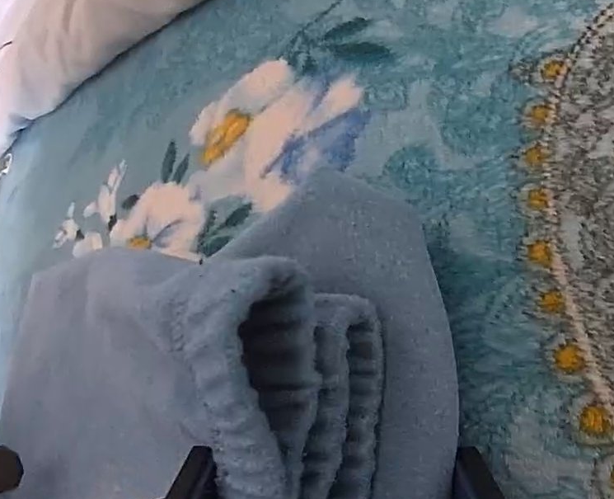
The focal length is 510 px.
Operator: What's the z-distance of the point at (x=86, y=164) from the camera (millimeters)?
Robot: 315 millimeters.
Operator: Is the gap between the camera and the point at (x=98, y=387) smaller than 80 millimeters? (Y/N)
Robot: N.
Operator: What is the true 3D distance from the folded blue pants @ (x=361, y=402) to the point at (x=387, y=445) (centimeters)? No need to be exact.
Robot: 1 centimeter.
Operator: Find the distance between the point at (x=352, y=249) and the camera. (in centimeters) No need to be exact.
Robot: 12 centimeters.
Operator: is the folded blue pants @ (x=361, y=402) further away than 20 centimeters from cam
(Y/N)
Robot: N.
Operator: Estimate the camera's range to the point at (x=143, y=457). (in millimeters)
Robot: 143 millimeters.
